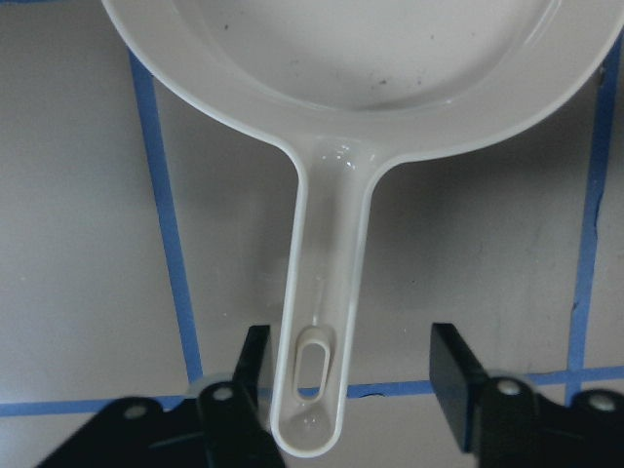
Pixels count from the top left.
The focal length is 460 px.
Distance from camera to point x=381, y=112: does it exceed 30 cm? Return JSON.
Answer:
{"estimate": false}
Distance from camera to point x=275, y=238: does it exceed 50 cm? Return JSON.
Answer:
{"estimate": false}
Distance from camera to point x=368, y=451: does it exceed 20 cm? Return JSON.
Answer:
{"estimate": true}
Distance from camera to point x=206, y=362: does it exceed 20 cm? Return JSON.
Answer:
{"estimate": true}
Distance from camera to point x=59, y=354: does it exceed 60 cm? Return JSON.
Answer:
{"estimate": false}
Distance from camera to point x=201, y=307: does it exceed 10 cm? Return JSON.
Answer:
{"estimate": true}
Please tell me the depth of point x=543, y=405 as seen from the camera. (Unit: cm) No need to be exact. Return JSON.
Answer:
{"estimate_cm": 10}
